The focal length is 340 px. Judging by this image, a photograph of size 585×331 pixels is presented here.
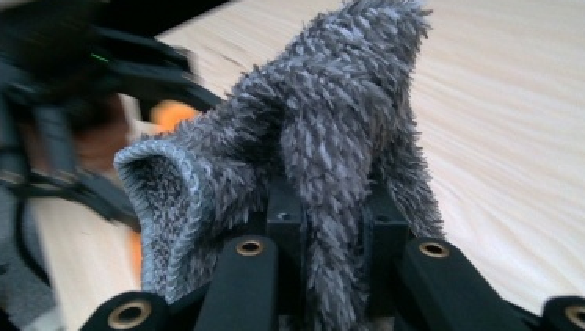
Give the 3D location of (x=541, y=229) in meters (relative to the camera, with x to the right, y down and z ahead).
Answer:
(0.155, 0.040, 0.212)

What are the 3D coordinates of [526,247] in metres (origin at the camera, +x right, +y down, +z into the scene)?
(0.141, 0.049, 0.206)

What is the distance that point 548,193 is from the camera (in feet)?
0.75

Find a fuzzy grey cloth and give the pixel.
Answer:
(325, 174)

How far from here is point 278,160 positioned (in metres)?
0.09

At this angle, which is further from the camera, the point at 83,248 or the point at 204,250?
the point at 83,248

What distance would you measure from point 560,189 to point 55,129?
1.012 ft

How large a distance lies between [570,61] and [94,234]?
17.73 inches

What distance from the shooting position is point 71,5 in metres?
0.18

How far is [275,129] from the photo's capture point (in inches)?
3.50

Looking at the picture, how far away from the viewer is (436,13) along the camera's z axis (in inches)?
17.10

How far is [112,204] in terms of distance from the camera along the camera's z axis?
156 millimetres

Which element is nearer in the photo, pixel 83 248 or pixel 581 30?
pixel 83 248

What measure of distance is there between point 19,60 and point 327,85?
17.6cm

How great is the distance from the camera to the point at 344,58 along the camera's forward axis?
3.24 inches

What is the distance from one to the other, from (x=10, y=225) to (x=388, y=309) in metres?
1.68

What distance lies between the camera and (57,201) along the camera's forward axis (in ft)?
1.01

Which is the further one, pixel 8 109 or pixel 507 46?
pixel 507 46
